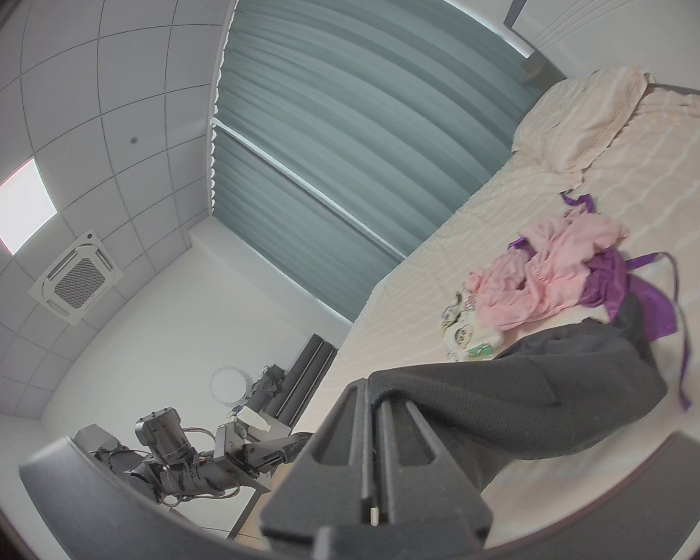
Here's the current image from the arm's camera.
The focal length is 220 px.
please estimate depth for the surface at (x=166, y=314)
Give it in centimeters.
259.0 cm

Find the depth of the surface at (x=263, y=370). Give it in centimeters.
266.3 cm

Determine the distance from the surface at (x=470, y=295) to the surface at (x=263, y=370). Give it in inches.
112.3 in

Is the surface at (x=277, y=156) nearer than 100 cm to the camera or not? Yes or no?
No

